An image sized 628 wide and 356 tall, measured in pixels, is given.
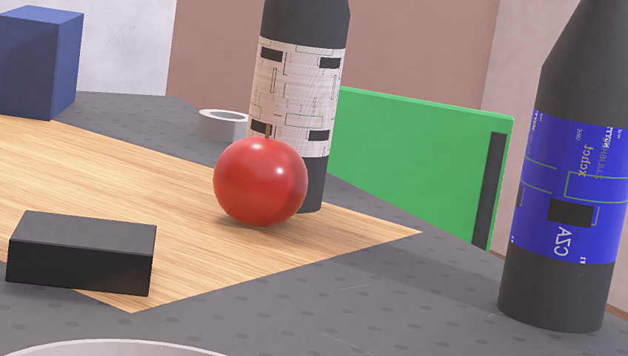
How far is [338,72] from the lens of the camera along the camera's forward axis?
811mm

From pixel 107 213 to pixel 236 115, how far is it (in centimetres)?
33.6

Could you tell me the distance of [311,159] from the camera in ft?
2.667

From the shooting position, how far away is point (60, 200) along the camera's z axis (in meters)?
0.759

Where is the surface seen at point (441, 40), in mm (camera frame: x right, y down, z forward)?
(476, -515, 4440)

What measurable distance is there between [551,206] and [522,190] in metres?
0.023

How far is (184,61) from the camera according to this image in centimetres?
387.4

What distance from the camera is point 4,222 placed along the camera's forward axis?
692 mm

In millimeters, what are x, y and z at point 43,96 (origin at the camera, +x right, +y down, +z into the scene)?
(-227, -68, 996)

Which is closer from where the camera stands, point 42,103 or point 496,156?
point 42,103

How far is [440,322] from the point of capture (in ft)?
2.073

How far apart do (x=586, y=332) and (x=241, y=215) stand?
22.8 cm

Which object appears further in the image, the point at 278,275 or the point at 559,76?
the point at 278,275

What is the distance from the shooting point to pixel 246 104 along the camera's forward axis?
4047 mm

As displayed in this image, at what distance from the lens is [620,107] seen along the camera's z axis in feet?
2.041

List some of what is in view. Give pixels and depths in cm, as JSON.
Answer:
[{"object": "block", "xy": [38, 61], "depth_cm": 98.9}, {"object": "box", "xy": [81, 253], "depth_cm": 59.2}]

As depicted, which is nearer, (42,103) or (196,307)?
(196,307)

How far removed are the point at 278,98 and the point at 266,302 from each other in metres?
0.214
